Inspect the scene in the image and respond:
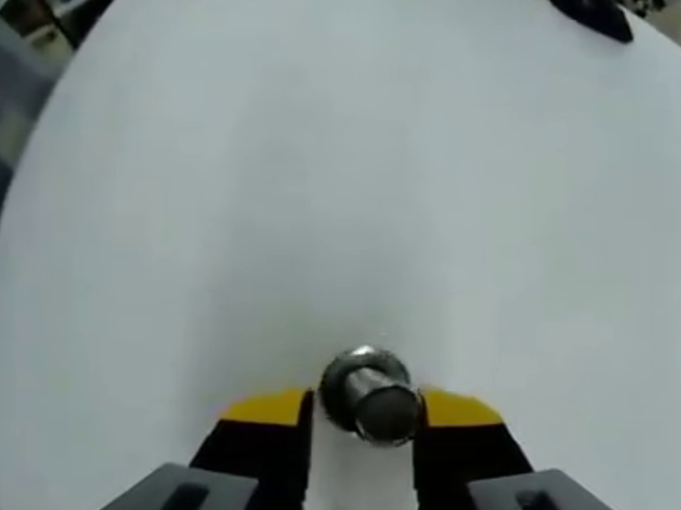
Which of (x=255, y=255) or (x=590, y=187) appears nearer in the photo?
(x=255, y=255)

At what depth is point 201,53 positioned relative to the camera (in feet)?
0.62

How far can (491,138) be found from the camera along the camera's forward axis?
0.18 metres

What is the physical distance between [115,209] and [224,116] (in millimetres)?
79

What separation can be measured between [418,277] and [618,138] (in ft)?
0.66

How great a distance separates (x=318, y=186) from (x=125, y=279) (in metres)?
0.11

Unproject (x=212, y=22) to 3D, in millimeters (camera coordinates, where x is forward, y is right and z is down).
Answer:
(198, -93, -164)

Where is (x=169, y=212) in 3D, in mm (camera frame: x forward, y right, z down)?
(160, -85, -20)

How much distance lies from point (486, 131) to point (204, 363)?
0.626 ft

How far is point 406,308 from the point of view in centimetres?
15.3

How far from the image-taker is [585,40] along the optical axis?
0.728ft

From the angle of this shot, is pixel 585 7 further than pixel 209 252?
Yes

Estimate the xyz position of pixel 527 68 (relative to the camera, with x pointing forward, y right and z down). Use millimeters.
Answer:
(200, 134, -133)

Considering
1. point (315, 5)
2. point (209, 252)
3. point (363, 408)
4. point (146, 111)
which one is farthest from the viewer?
point (315, 5)

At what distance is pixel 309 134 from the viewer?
17.4 centimetres

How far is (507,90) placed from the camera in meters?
0.19

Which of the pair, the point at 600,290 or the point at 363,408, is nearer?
the point at 363,408

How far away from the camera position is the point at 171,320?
0.481 ft

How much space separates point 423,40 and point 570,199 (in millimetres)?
141

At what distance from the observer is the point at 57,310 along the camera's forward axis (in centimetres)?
14.3

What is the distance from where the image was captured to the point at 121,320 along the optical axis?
5.70 inches

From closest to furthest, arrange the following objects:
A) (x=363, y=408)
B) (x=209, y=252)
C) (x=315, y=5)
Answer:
(x=363, y=408)
(x=209, y=252)
(x=315, y=5)

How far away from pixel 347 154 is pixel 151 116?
12.0cm
